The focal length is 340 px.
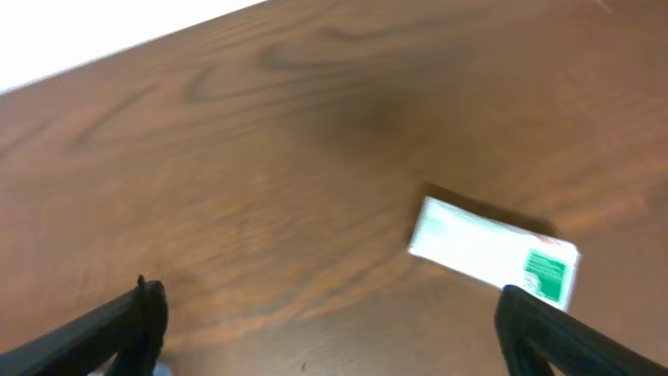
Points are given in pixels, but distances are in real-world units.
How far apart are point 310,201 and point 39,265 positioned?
0.926 ft

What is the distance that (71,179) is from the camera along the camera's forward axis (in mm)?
360

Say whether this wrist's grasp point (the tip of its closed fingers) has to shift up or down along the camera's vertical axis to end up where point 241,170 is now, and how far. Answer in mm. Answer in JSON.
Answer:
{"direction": "up", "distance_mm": 51}

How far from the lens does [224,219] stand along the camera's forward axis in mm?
330

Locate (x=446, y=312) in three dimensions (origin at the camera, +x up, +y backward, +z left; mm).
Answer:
(-107, -286, -98)

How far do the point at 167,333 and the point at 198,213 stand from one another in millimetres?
112

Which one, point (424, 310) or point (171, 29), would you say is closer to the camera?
point (424, 310)

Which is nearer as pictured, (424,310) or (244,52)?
(424,310)

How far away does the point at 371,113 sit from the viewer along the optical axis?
344 mm

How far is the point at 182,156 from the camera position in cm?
35.4

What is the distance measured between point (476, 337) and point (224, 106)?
0.328m

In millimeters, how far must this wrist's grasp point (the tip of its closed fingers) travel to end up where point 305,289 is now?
218

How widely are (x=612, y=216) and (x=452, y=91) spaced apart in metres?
0.180

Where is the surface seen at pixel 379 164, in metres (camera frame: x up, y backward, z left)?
(0.021, -0.328, -0.047)

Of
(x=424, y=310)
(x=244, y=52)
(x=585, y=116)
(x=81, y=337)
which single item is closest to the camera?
(x=81, y=337)

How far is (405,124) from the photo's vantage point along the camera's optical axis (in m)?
0.336

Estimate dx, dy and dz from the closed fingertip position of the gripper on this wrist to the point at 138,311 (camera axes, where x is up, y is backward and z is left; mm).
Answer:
(5, 14, 46)

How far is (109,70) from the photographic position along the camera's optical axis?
1.289ft

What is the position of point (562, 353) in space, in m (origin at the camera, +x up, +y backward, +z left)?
(-0.035, -0.071, -0.049)

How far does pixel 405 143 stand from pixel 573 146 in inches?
6.09

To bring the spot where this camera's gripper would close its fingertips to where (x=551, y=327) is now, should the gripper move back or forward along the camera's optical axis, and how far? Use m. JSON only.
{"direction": "back", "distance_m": 0.021}

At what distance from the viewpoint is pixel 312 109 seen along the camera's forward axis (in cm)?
35.2

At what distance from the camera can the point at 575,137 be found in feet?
1.034

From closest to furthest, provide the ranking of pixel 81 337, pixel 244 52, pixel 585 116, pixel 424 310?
pixel 81 337 < pixel 424 310 < pixel 585 116 < pixel 244 52

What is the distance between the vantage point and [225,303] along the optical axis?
1.011ft

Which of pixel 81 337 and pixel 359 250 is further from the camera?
pixel 359 250

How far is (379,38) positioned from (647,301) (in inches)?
13.37
